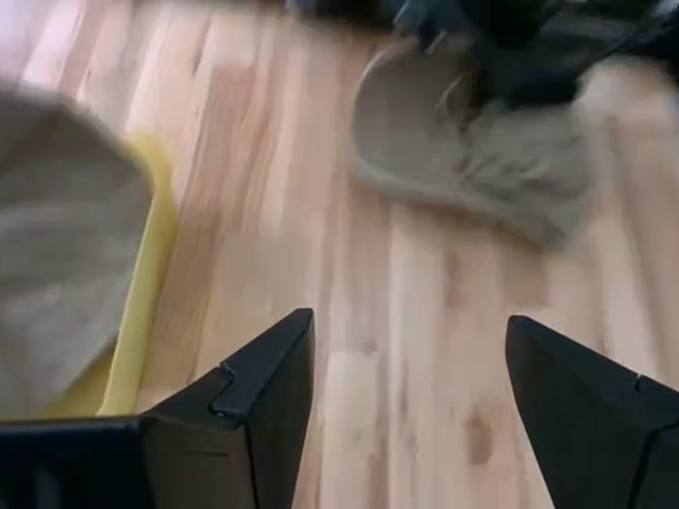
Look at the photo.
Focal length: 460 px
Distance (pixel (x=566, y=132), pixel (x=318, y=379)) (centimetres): 32.6
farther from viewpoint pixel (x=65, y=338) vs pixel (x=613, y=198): pixel (x=613, y=198)
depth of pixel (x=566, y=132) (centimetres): 42.2
